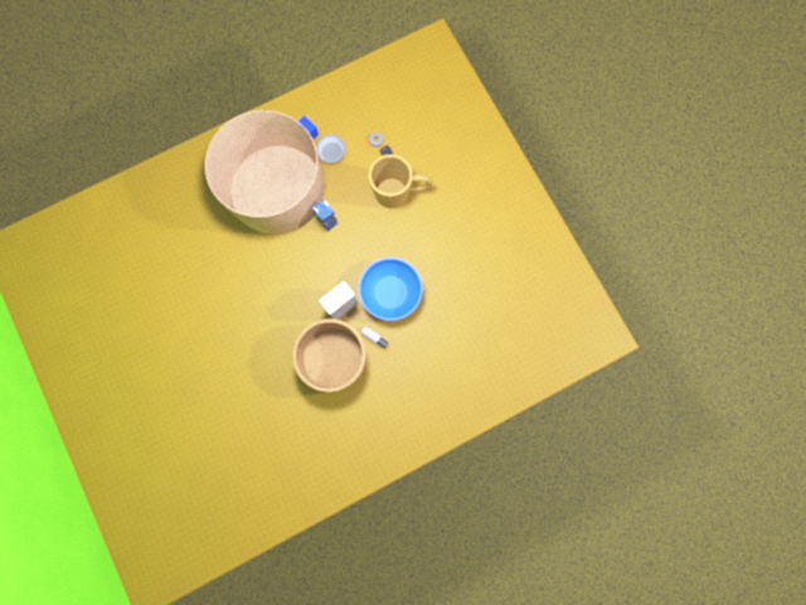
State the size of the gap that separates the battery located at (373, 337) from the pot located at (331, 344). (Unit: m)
~0.009 m.
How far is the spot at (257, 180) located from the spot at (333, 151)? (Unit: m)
~0.151 m.
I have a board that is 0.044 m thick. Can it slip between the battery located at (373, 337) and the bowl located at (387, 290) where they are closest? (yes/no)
No.
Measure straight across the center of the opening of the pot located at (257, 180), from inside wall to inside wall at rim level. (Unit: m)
~0.184 m.
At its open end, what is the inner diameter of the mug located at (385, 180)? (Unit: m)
~0.067 m.
